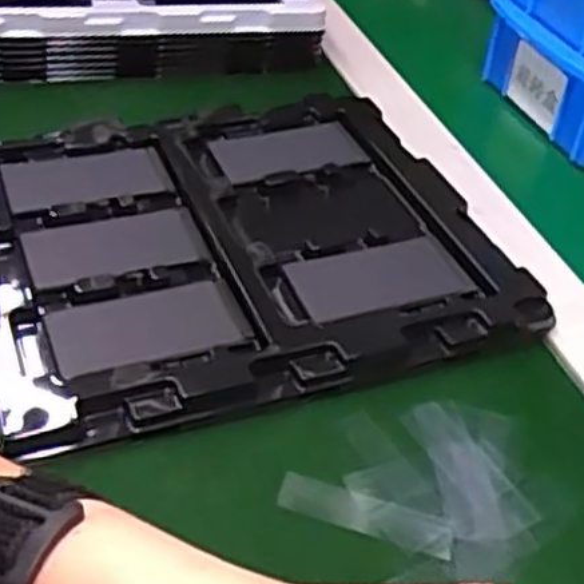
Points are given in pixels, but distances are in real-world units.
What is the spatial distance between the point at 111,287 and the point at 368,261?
0.432ft

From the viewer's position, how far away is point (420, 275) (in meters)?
0.46

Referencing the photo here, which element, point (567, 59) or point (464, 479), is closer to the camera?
point (464, 479)

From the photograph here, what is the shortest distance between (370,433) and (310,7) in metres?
0.34

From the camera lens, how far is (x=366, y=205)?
0.51m

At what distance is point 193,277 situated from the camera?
44.4 cm

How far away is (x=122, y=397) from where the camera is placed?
380 mm

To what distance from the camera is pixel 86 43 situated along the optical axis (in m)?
0.57

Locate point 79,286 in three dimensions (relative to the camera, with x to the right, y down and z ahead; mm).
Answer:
(-100, -2, 424)

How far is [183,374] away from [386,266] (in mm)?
129

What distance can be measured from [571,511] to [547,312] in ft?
0.35

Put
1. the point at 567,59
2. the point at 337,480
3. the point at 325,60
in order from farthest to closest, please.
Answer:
the point at 325,60 → the point at 567,59 → the point at 337,480

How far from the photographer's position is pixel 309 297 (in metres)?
0.44

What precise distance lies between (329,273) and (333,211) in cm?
5.4

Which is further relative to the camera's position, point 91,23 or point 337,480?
point 91,23

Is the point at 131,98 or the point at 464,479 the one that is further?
the point at 131,98

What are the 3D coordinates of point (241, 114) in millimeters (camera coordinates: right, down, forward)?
(-31, -110, 554)

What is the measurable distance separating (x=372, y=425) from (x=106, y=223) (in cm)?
17.2

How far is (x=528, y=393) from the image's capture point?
423 millimetres

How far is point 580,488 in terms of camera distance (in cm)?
39.2

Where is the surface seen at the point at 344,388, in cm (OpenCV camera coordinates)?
(2.3, 4.3, 41.1)

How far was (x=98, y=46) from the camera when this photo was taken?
0.58 meters

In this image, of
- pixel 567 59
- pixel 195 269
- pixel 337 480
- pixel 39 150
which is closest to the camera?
pixel 337 480
